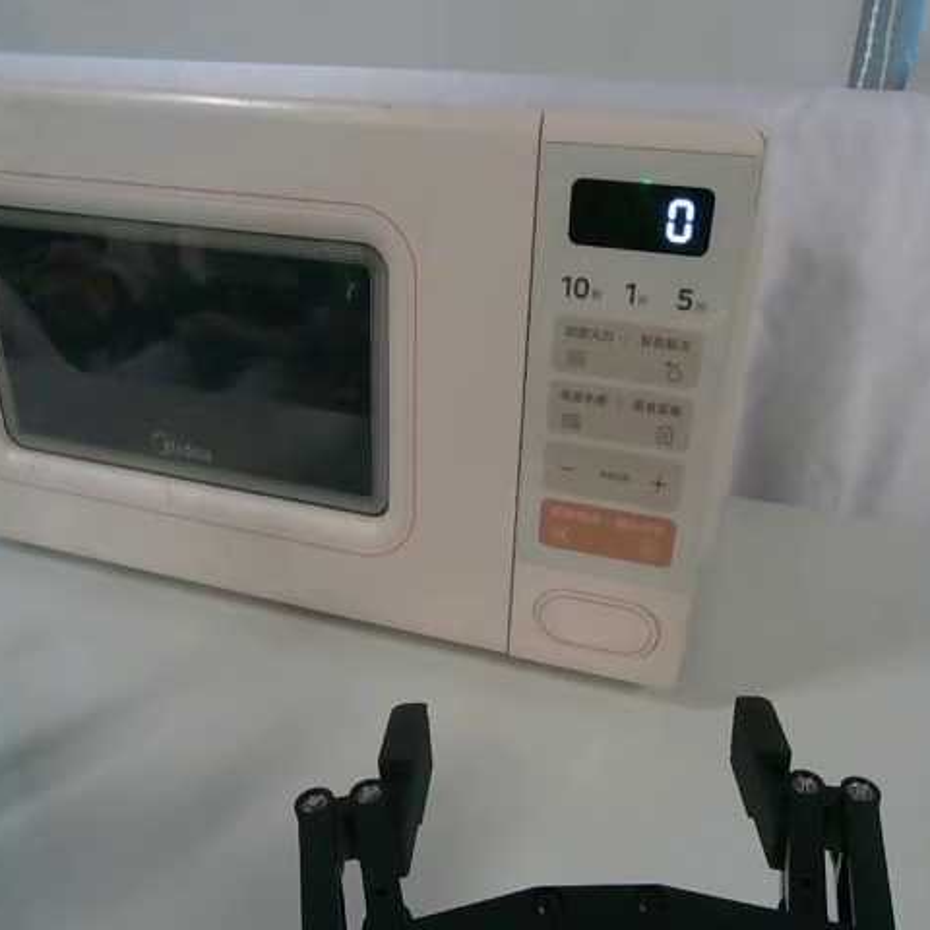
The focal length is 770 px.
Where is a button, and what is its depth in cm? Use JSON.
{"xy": [595, 624], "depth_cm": 35.1}
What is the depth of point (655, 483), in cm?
31.9
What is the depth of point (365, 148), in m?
0.300
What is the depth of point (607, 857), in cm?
28.6
